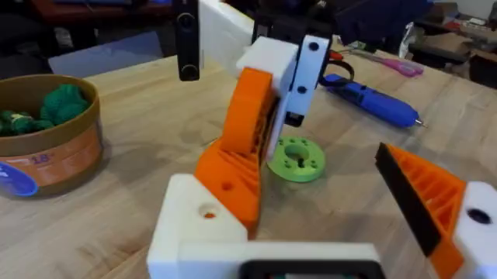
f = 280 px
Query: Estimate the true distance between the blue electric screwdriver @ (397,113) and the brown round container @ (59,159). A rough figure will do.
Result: approx. 21 inches
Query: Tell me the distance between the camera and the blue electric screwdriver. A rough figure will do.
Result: approx. 21 inches
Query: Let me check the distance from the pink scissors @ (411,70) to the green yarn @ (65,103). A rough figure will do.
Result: approx. 32 inches
